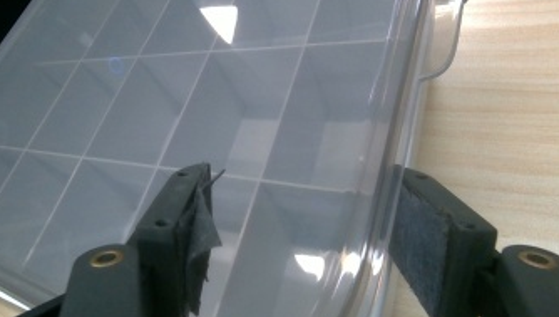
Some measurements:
> Between the spot at pixel [551, 197] and the spot at pixel [479, 106], which is further from where the shot was taken? Answer in a sentence.
Comparing the spot at pixel [479, 106] with the spot at pixel [551, 197], the object at greater depth is the spot at pixel [479, 106].
> Estimate the distance that separates the spot at pixel [494, 166] and the spot at pixel [514, 163]. Give it in metres. Answer in a sentence.
The 3D distance between the spot at pixel [494, 166] and the spot at pixel [514, 163] comes to 0.009 m.
> Is it the case that the spot at pixel [514, 279] is closer to the camera than the spot at pixel [72, 7]?
yes
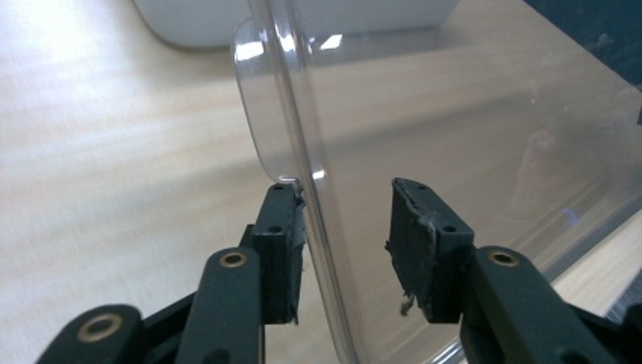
> Between the spot at pixel [430, 343] and the spot at pixel [40, 294], which is further from where the shot was taken? Answer in a sentence.
Comparing the spot at pixel [40, 294] with the spot at pixel [430, 343], the object at greater depth is the spot at pixel [430, 343].
> Estimate the distance that separates the spot at pixel [430, 343] and the spot at pixel [203, 226]. Give it in metres. Answer in a sentence.
The 3D distance between the spot at pixel [430, 343] and the spot at pixel [203, 226] comes to 0.119 m.
> Is it the case that the spot at pixel [349, 106] is closer to the camera than the spot at pixel [68, 108]?
no
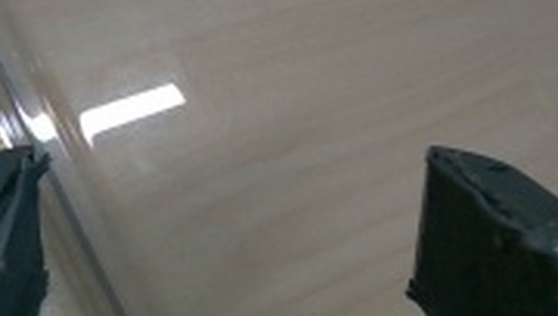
> Between the spot at pixel [150, 175] and the spot at pixel [41, 181], which is further from where the shot was taken? Answer in a sentence.
Comparing the spot at pixel [41, 181] with the spot at pixel [150, 175], the object at greater depth is the spot at pixel [150, 175].
> Estimate the distance that separates the spot at pixel [41, 181] and the spot at pixel [404, 187]. Give it in metres. Answer in a sentence.
The 3D distance between the spot at pixel [41, 181] and the spot at pixel [404, 187] comes to 0.080 m.
> Is it the case that the spot at pixel [404, 187] is closer to the camera than the spot at pixel [103, 308]?
no
